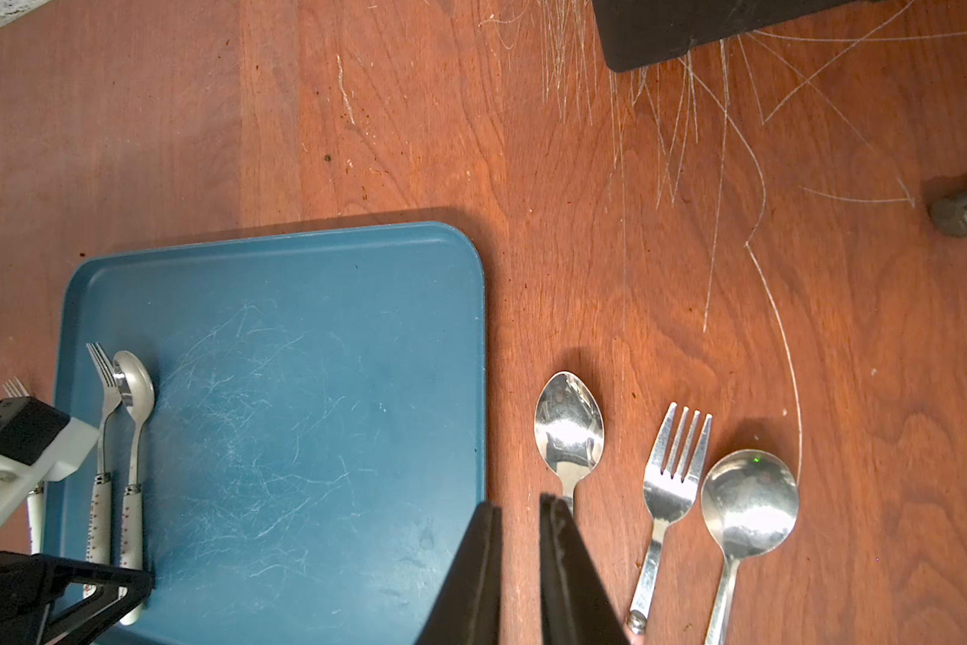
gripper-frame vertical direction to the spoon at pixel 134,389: down
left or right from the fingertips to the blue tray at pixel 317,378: left
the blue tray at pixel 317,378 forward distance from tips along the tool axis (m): 0.14
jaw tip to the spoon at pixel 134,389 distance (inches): 14
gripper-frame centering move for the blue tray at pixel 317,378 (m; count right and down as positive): [-0.14, 0.07]
